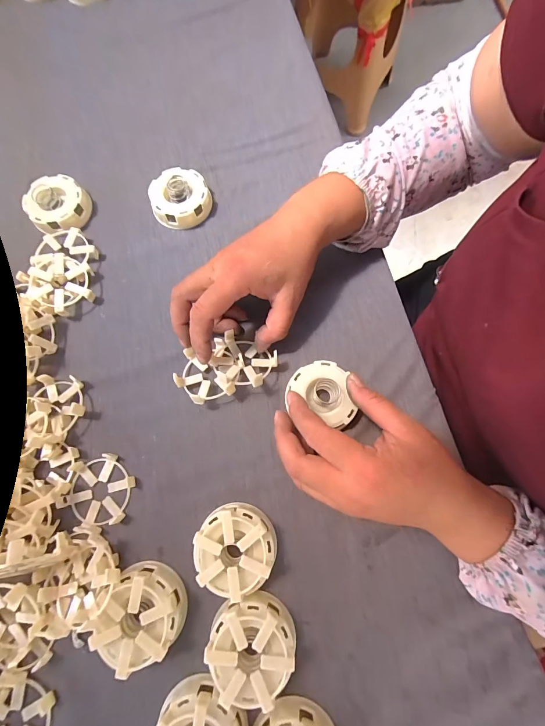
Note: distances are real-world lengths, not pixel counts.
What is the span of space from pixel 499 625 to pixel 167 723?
10.24 inches

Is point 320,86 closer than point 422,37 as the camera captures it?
Yes

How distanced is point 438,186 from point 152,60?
39.4cm

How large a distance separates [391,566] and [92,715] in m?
0.262

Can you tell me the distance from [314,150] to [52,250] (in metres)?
0.313

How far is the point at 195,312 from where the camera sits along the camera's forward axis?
267 mm

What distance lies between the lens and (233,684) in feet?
0.765

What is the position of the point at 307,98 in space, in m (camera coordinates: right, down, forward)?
(0.044, -0.329, 0.405)

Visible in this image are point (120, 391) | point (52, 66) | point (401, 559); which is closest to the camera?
point (401, 559)

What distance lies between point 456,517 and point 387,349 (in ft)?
0.510

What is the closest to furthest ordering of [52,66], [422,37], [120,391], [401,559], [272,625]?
[272,625] < [401,559] < [120,391] < [52,66] < [422,37]

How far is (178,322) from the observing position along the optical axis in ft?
0.968

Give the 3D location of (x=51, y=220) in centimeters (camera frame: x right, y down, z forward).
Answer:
(-24.2, -15.5, 35.7)

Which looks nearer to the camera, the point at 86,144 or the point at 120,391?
the point at 120,391

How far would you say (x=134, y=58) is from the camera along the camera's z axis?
1.364 feet

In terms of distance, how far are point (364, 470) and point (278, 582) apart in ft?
0.435

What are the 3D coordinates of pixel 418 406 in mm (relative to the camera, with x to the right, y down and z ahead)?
(136, 41, 304)

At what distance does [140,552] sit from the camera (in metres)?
0.282

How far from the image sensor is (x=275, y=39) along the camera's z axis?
42.4 centimetres

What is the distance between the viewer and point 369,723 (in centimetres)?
24.5

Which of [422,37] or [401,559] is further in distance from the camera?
[422,37]

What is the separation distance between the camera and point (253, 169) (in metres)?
0.388

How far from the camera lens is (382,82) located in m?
1.179
